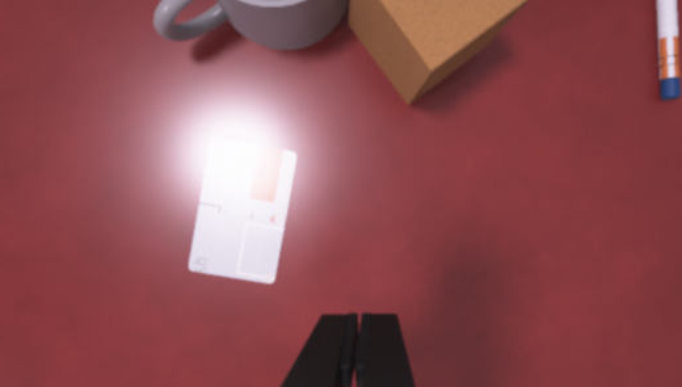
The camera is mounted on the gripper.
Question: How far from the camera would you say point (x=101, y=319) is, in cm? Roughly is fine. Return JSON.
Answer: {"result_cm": 37}

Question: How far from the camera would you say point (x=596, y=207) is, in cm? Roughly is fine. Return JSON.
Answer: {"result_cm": 37}

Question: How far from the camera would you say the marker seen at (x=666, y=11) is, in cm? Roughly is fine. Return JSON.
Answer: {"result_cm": 37}

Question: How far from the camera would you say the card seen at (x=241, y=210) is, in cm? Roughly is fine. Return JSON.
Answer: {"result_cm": 37}

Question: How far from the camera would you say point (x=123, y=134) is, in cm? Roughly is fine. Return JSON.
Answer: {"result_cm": 37}

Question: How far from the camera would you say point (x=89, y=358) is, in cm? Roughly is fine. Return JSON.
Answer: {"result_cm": 37}

